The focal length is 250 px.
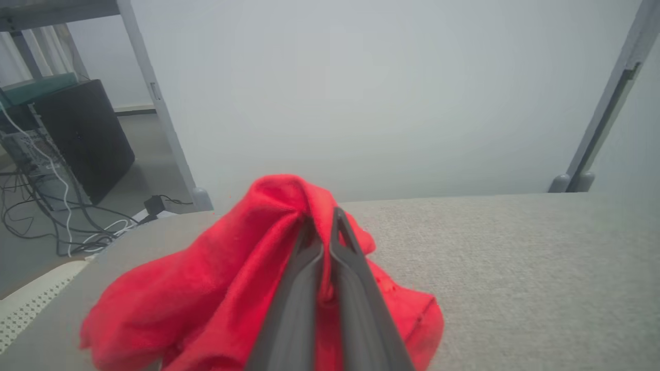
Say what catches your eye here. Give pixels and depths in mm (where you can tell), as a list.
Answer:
- garment (206,288)
- grey frame post (160,113)
- black computer case (83,139): 974 mm
- table (515,268): 234 mm

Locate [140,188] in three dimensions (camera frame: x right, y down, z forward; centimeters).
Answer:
(-89.5, -4.3, 117.3)

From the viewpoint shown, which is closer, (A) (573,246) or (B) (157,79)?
(A) (573,246)

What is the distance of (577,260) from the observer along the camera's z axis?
237mm

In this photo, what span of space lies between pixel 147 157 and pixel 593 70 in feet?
6.181

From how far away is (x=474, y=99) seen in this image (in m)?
0.508

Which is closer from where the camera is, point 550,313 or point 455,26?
point 550,313

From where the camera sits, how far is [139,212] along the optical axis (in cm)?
100.1

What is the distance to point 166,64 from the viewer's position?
47.7cm

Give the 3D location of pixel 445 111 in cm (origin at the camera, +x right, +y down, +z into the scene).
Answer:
(24.3, -18.1, 52.2)

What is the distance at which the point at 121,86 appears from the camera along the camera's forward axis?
2.103 m

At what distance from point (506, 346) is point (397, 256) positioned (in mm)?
111

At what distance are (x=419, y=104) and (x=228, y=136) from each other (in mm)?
414

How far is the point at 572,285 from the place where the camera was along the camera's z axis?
214 mm

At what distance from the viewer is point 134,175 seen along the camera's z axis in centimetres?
129.4

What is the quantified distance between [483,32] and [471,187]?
34.1cm

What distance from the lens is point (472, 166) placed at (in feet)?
1.950
